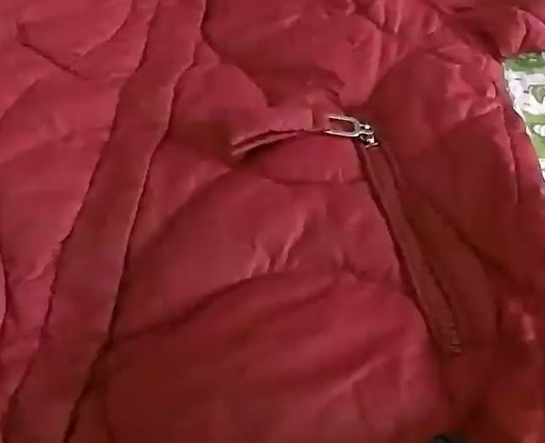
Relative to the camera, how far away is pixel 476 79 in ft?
0.966

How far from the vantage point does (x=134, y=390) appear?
198 mm

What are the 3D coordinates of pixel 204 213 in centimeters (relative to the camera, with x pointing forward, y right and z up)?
(25.2, -3.3, 0.4)

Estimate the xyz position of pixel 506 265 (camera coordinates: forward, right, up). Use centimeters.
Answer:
(19.9, 9.7, -1.6)

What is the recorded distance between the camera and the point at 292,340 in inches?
7.35

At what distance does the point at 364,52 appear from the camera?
323 millimetres

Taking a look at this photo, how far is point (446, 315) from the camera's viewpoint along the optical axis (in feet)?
0.639

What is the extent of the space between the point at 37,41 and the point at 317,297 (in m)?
0.316

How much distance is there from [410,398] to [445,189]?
11.2 centimetres

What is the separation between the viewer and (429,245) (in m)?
0.222

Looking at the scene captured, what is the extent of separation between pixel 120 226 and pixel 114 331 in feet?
0.196

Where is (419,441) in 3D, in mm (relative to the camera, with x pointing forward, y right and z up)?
(151, 49, -68)

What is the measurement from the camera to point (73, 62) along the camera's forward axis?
359 millimetres

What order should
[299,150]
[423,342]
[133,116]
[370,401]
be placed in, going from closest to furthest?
[370,401], [423,342], [299,150], [133,116]

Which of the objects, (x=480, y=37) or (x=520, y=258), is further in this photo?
(x=480, y=37)

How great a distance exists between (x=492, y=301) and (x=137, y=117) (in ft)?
0.764

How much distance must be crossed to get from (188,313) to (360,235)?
3.28 inches

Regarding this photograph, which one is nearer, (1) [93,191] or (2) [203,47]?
(1) [93,191]

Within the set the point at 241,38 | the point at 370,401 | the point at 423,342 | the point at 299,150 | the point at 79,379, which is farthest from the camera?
the point at 241,38

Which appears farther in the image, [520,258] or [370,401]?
[520,258]

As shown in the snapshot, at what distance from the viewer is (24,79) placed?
349mm

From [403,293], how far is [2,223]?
0.220 meters

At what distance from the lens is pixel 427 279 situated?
210mm
